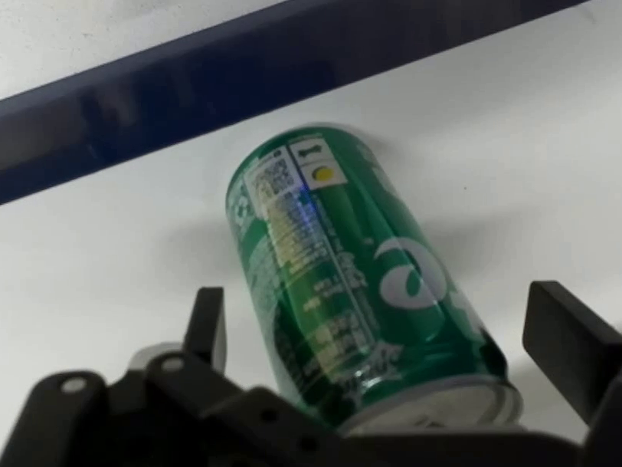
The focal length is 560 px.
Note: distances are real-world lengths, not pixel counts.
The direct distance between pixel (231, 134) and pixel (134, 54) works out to 0.07 meters.
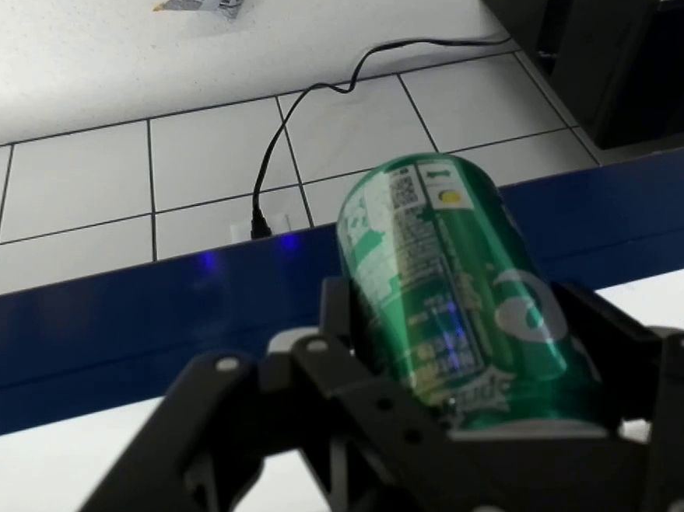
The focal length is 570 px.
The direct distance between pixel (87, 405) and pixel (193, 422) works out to 0.17 meters.
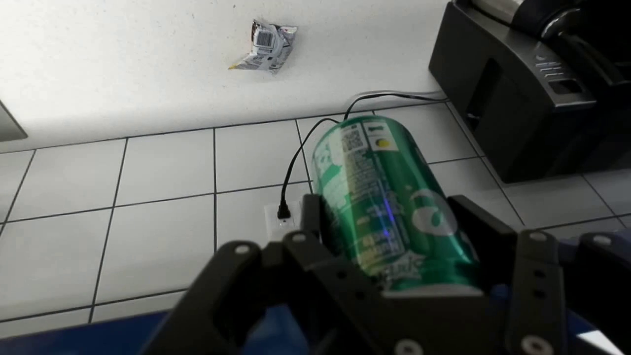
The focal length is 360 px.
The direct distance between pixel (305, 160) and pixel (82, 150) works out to 0.51 meters.
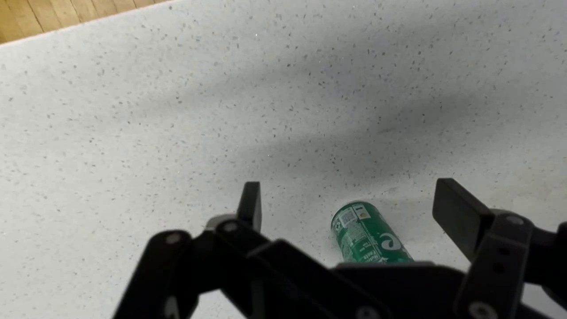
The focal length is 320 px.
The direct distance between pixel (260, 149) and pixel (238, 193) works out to 0.05 meters.
